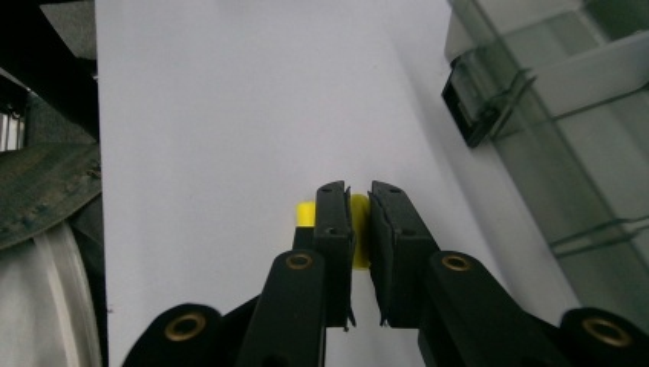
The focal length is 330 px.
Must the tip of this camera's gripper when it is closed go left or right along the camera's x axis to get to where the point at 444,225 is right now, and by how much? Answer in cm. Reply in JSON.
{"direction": "right", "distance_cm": 3.8}

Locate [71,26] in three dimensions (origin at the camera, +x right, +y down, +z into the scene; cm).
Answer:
(-89.1, -55.3, 116.4)

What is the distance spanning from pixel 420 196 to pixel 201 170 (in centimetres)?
10.0

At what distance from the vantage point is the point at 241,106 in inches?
6.53

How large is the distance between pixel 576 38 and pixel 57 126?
1.282 metres

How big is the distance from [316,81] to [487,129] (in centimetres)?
8.2

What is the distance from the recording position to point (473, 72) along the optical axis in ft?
0.368

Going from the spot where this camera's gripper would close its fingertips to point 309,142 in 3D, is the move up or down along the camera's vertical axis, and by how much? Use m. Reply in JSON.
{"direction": "up", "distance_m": 0.025}

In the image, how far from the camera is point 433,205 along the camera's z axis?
13.2 centimetres

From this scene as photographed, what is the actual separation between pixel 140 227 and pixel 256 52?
10.5cm

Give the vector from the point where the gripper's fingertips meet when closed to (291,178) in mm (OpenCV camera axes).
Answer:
(-23, -9, 35)

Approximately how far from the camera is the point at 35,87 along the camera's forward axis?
1.159 ft

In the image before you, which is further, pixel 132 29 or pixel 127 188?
pixel 132 29

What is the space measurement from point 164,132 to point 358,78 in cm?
10.2

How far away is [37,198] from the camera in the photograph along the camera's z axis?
0.939ft

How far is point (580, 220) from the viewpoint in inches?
3.65

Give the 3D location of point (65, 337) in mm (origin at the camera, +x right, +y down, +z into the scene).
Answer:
(-186, 111, 237)

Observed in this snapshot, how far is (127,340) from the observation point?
13.7 cm

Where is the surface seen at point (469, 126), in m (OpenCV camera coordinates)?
(0.055, -0.022, 0.125)

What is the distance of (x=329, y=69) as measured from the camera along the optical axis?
163 millimetres

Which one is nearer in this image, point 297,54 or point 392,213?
point 392,213

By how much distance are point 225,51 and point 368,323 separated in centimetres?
15.3

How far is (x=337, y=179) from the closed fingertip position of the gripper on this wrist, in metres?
0.032

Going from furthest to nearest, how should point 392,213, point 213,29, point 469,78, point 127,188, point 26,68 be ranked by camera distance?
point 26,68, point 213,29, point 127,188, point 469,78, point 392,213

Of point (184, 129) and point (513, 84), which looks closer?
point (513, 84)

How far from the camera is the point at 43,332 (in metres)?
0.236

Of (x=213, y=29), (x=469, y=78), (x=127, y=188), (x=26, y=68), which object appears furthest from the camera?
(x=26, y=68)
